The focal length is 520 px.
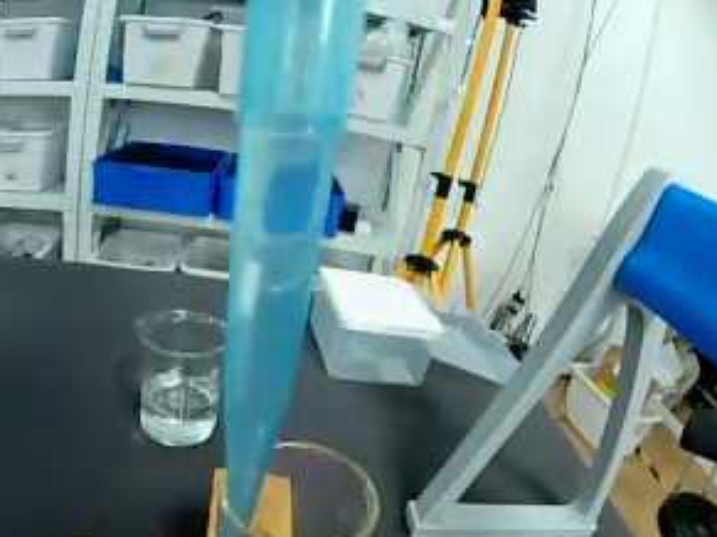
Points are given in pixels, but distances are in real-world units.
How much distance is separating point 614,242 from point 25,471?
0.391 m

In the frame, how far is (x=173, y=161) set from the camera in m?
2.060

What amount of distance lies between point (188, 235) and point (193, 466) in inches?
75.23

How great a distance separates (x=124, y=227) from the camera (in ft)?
6.770

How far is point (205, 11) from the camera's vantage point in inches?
73.19

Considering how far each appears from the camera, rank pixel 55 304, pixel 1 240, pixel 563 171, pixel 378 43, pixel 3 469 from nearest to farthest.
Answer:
pixel 3 469 → pixel 55 304 → pixel 378 43 → pixel 1 240 → pixel 563 171

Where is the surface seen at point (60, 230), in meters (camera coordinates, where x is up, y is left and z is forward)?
(0.199, 1.170, 1.837)

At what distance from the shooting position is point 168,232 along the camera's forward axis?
211.7 cm

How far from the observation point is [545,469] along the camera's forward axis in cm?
43.2

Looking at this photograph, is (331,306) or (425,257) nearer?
(331,306)

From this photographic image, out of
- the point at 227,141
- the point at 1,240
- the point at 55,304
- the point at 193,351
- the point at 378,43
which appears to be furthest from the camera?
the point at 227,141

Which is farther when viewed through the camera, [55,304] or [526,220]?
[526,220]

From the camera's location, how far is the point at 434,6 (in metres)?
1.627

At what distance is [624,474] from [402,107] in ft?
5.805

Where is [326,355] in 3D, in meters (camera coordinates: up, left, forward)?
(-0.086, 0.032, 0.509)

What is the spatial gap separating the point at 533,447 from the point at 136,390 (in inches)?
14.52

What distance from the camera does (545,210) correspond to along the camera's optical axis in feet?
8.124

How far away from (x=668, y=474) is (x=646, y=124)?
1.773 m

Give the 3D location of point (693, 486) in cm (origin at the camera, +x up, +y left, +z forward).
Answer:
(-88.0, -159.6, 188.2)

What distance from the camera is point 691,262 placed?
8.73 inches

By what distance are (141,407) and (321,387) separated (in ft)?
0.573

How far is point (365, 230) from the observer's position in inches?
76.45

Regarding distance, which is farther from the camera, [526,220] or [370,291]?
[526,220]
